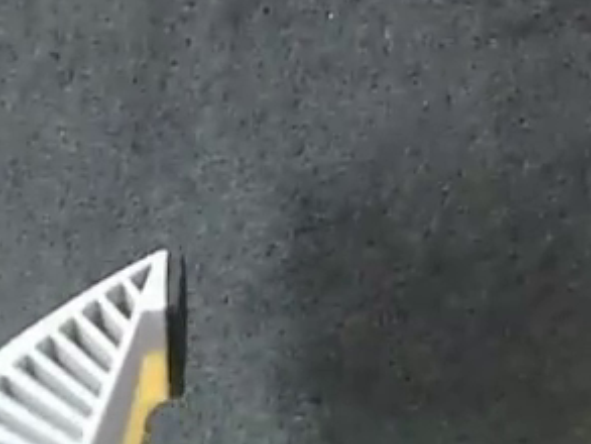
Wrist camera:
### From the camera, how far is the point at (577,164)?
5.4 in

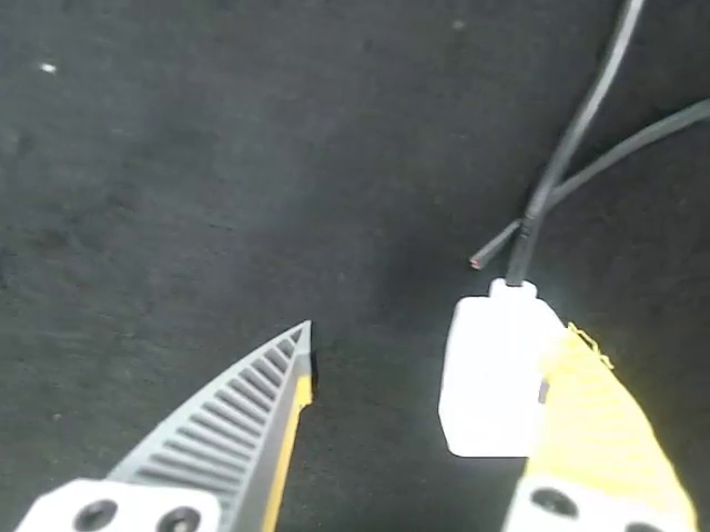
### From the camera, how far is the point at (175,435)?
3.6 in

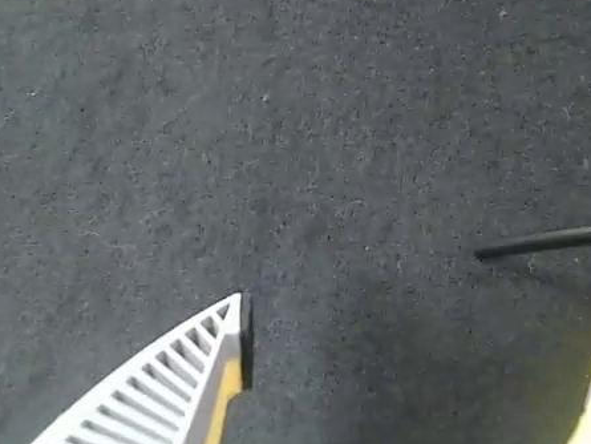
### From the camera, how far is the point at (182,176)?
7.0 in

